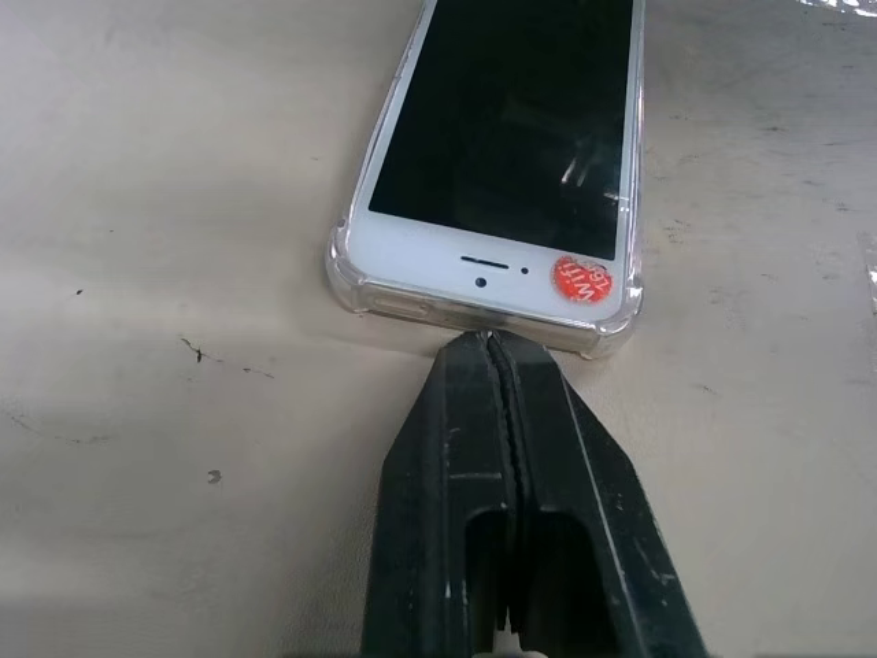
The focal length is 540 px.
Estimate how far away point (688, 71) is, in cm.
14.0
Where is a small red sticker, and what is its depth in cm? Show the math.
Position in the image: (583, 281)
Endpoints: (553, 274), (610, 288)
Size in the image = √((610 - 553)² + (288 - 274)²) = 59 px
True size ≈ 1.1 cm
Distance = focal length · true size / size in the image = 540 · 1.1 / 59 = 10.1 cm
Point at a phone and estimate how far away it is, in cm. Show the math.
Position in the image: (491, 215)
Endpoints: (360, 176), (638, 178)
Size in the image = √((638 - 360)² + (178 - 176)²) = 278 px
True size ≈ 5.8 cm
Distance = focal length · true size / size in the image = 540 · 5.8 / 278 = 11.3 cm
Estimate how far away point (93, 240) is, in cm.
10.9
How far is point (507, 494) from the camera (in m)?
0.06
